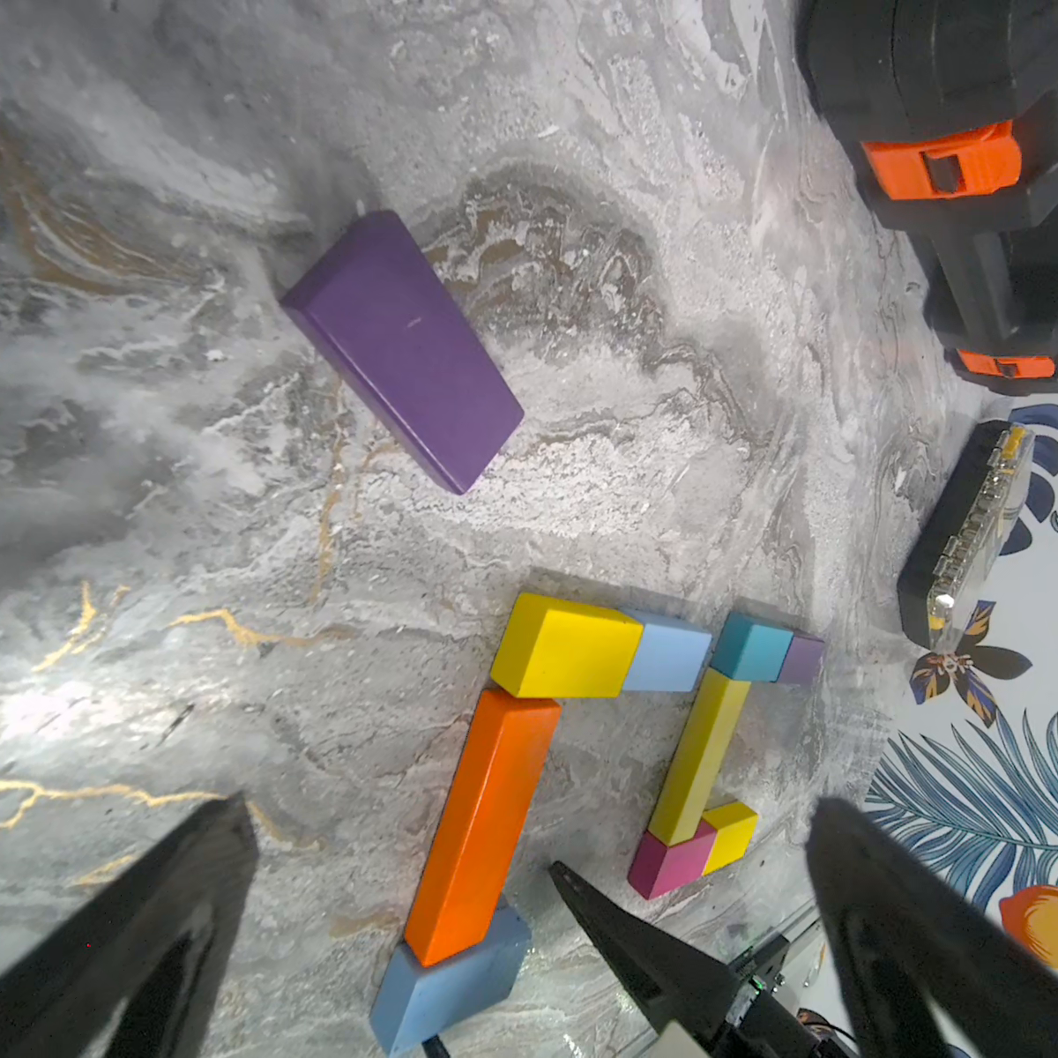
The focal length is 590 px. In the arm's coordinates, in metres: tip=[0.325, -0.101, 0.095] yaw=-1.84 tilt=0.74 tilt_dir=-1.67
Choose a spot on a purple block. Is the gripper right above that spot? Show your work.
Purple block: at (402, 353)
Spot straight below the gripper: (314, 621)
Gap right in the image: about 0.022 m
Gap up in the image: about 0.063 m
Image right, in the arm's axes = (cos(yaw), sin(yaw)) = (cos(-1.84), sin(-1.84)) = (-0.266, -0.964)
Image up, in the arm's axes = (-sin(yaw), cos(yaw)) = (0.964, -0.266)
Move = gap right * image right + gap up * image up = 0.022 * (-0.266, -0.964) + 0.063 * (0.964, -0.266) = (0.055, -0.038) m
Target = tip + move = (0.325, -0.101) + (0.055, -0.038) = (0.380, -0.139) m
Distance to move = sqrt(0.055^2 + (-0.038)^2) = 0.067 m
Lined up (within 0.02 m)? 0.067 >= 0.02, so no
